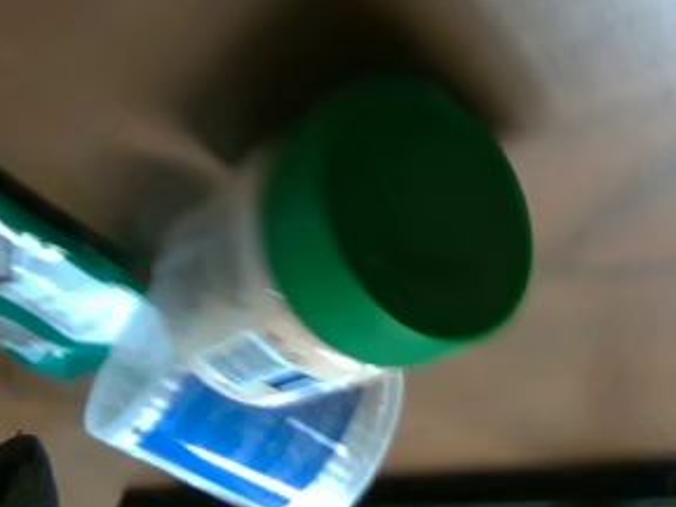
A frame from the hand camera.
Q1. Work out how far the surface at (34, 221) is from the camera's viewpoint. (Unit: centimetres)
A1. 28.6

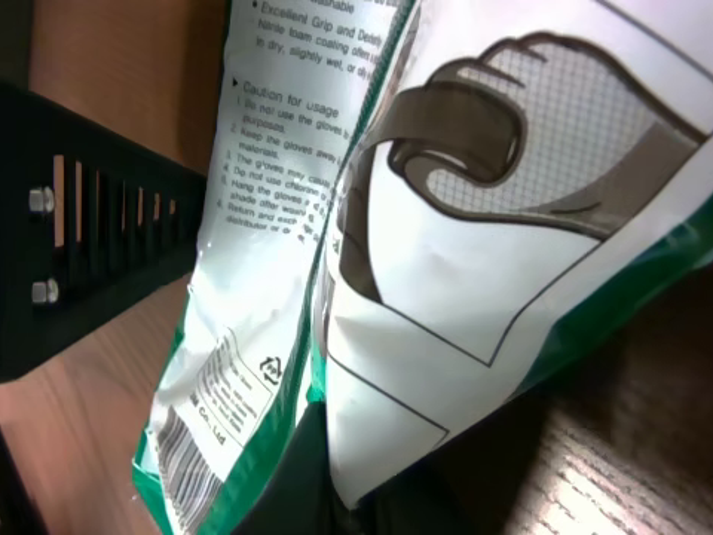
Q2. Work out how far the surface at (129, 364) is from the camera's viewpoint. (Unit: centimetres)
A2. 23.1

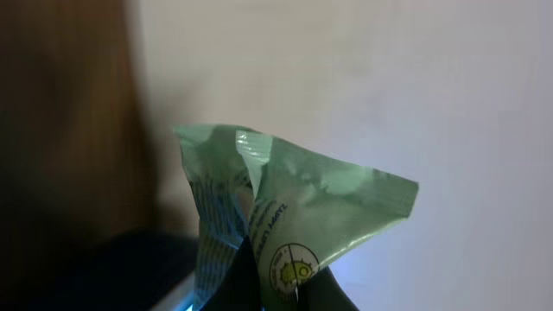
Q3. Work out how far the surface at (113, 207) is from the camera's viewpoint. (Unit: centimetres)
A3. 18.7

